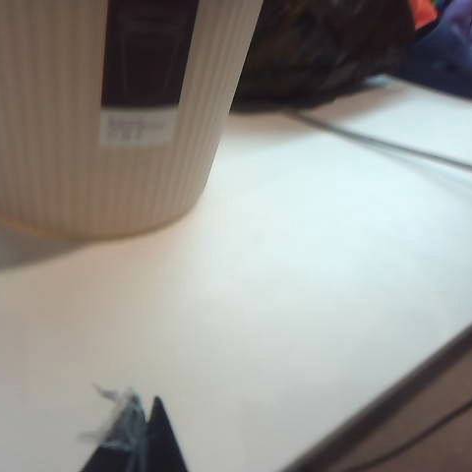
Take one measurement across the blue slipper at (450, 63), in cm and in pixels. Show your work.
Physical size ≈ 8.2 cm
Edges: (442, 90), (459, 34)
Size in the image = √((459 − 442)² + (90 − 34)²) = 59 px
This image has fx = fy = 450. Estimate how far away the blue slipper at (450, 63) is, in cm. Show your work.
Depth = focal length × physical size ÷ size in the image = 450 × 8.2 ÷ 59 = 62.5 cm
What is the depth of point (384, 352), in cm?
26.3
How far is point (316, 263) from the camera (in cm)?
31.6
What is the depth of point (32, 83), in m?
0.217
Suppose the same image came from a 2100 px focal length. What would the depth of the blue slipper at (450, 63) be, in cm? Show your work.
Depth = focal length × physical size ÷ size in the image = 2100 × 8.2 ÷ 59 = 291.9 cm
